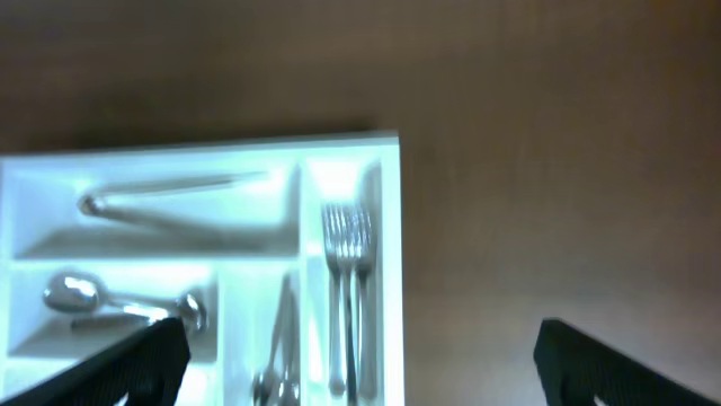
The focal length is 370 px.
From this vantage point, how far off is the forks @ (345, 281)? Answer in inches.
15.1 in

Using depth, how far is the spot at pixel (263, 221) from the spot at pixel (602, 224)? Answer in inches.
13.7 in

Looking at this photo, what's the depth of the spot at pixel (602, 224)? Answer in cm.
35.6 cm

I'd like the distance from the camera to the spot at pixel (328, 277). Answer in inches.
15.2 in

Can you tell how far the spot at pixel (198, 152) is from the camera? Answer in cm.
36.3 cm

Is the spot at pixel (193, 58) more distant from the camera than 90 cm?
no

